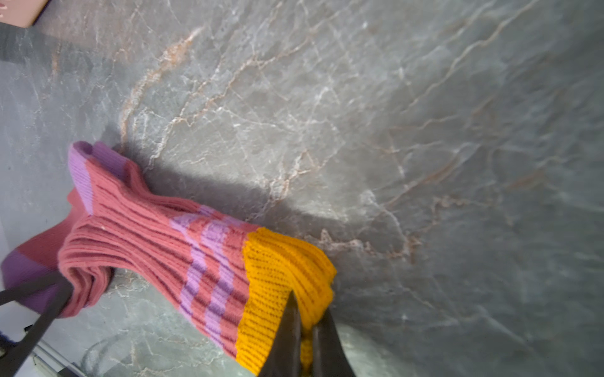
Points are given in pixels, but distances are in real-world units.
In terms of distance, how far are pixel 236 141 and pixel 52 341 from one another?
498 mm

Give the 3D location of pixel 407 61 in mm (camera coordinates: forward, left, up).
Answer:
(70, -34, 38)

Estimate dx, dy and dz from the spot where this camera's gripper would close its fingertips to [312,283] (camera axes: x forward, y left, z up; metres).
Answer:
(-0.012, -0.003, 0.014)

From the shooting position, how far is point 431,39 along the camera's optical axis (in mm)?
66

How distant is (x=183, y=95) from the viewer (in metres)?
0.119

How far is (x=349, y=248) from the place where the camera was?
0.088 m

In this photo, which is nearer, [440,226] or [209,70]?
[440,226]

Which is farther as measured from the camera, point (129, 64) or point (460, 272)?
point (129, 64)

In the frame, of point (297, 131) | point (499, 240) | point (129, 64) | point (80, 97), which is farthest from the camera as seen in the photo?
point (80, 97)

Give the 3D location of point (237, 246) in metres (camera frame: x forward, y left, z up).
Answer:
(0.103, 0.032, -0.029)

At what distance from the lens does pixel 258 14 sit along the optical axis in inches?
3.58

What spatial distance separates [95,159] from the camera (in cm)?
14.7

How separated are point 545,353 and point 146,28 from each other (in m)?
0.222

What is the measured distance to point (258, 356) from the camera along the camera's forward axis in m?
0.101

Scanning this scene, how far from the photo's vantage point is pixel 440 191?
71 millimetres

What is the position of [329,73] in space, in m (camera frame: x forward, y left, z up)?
(0.081, -0.010, 0.039)

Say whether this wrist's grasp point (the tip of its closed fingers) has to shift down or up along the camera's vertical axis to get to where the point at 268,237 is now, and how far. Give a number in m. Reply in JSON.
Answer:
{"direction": "up", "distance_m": 0.027}

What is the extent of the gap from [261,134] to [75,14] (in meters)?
0.185

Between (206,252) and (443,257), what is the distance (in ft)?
0.368

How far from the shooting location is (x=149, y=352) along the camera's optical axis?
187mm

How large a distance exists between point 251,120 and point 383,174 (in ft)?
0.208

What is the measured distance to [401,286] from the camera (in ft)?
0.265

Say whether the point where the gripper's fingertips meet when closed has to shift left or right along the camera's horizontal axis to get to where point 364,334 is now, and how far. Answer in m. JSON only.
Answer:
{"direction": "right", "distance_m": 0.026}

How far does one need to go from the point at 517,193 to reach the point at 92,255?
0.255 m

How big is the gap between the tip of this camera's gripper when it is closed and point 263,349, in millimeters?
30

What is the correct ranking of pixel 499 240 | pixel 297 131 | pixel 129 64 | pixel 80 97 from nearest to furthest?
1. pixel 499 240
2. pixel 297 131
3. pixel 129 64
4. pixel 80 97

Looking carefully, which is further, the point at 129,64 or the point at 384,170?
the point at 129,64
